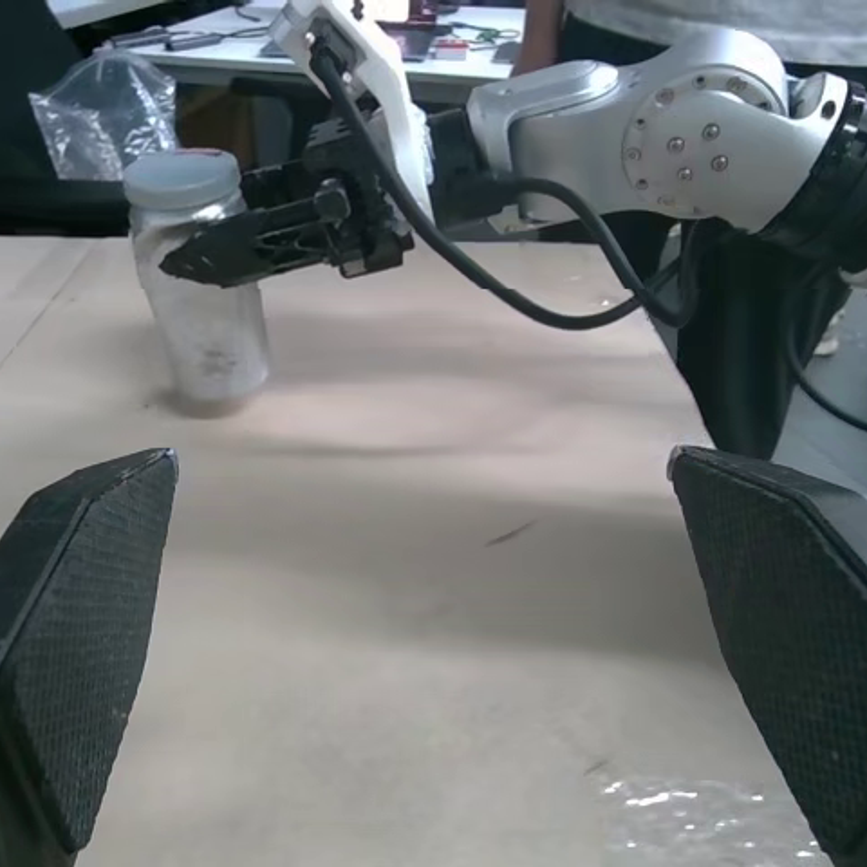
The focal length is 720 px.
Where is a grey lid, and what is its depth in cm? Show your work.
Pixel: (172, 179)
Edges: (125, 186), (238, 172)
Size in the image = √((238 − 125)² + (186 − 172)²) = 114 px
Physical size ≈ 4.7 cm
Depth = focal length × physical size ÷ size in the image = 720 × 4.7 ÷ 114 = 29.7 cm
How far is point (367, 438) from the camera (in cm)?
35.5
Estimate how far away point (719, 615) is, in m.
0.087
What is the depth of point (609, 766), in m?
0.225
